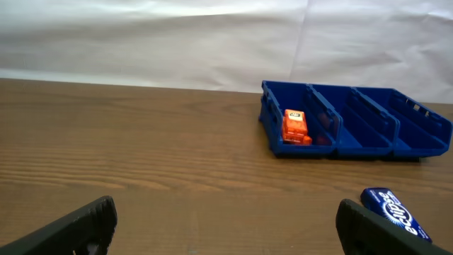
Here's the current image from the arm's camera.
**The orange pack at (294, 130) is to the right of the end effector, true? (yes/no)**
yes

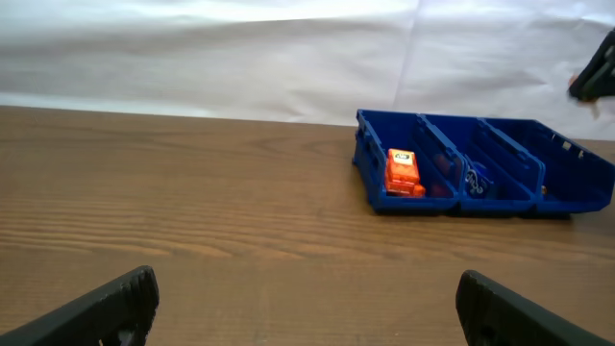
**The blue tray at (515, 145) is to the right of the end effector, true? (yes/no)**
yes

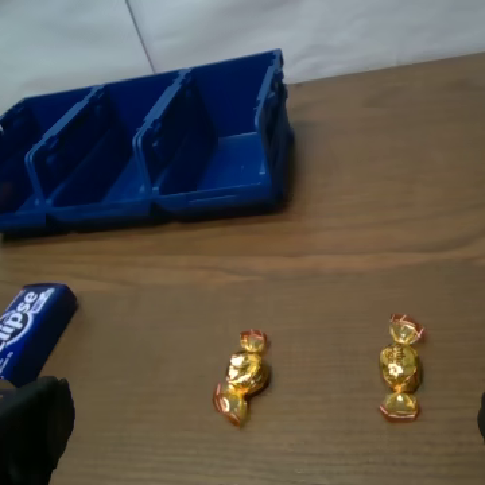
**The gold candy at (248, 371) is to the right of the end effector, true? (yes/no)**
no

